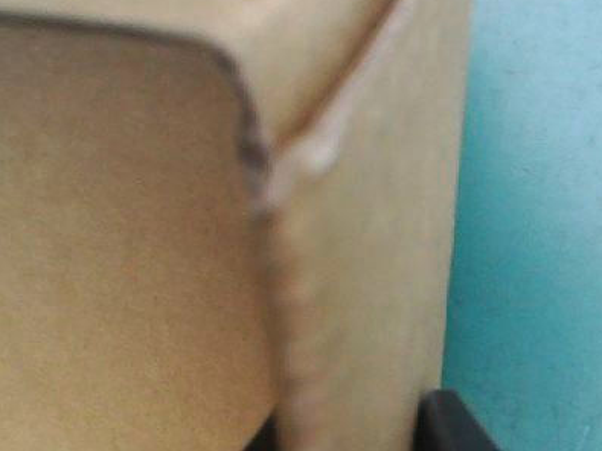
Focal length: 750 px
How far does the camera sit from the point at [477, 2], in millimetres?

201 millimetres

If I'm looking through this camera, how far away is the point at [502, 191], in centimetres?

20.2 centimetres

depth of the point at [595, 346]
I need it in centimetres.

19.8 centimetres

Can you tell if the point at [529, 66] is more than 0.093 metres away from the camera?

yes

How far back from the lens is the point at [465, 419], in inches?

4.1 inches

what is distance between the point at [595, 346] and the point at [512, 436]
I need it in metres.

0.034 metres

